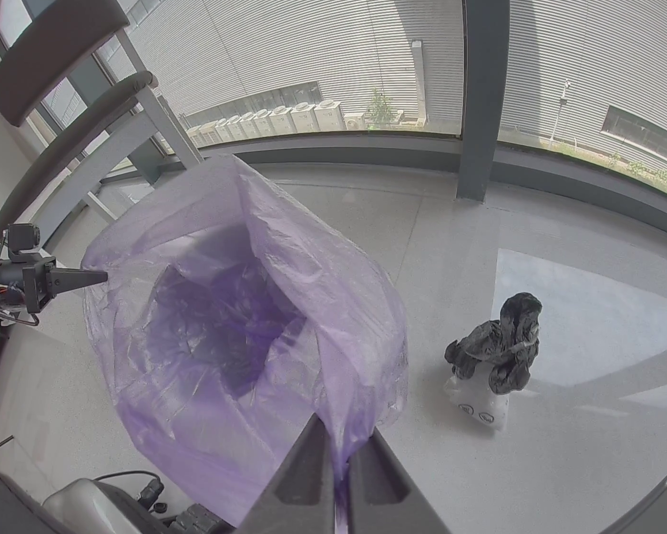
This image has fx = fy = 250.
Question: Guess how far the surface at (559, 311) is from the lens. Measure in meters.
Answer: Roughly 0.329 meters from the viewpoint.

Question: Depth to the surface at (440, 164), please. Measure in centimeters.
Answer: The depth is 56.5 centimeters.

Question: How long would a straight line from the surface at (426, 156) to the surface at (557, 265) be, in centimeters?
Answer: It's about 38.6 centimeters.

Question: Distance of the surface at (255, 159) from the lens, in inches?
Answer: 32.7 inches from the camera.

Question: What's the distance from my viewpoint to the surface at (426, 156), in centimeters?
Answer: Roughly 56.7 centimeters from the viewpoint.

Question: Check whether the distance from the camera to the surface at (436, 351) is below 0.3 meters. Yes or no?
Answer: no

